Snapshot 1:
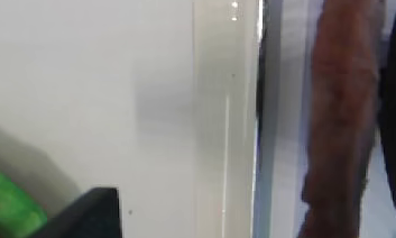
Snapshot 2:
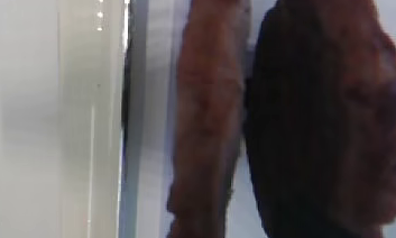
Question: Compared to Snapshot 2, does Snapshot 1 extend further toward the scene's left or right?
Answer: Left.

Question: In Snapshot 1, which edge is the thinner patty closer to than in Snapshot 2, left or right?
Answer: Right.

